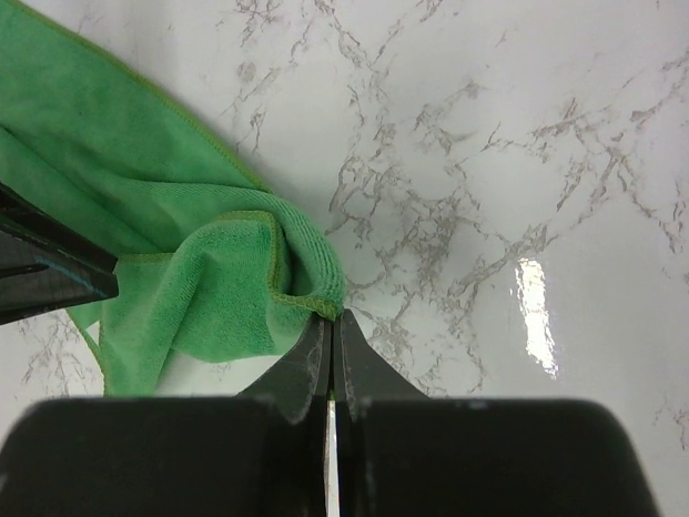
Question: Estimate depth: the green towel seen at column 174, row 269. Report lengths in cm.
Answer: I'd estimate 23.4 cm.

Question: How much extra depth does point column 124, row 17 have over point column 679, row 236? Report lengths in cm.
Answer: Point column 124, row 17 is 9.1 cm farther back.

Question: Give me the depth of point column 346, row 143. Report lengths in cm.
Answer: Estimated at 24.5 cm.

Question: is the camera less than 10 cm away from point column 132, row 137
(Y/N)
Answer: N

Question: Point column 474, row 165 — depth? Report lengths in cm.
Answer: Approximately 22.5 cm.

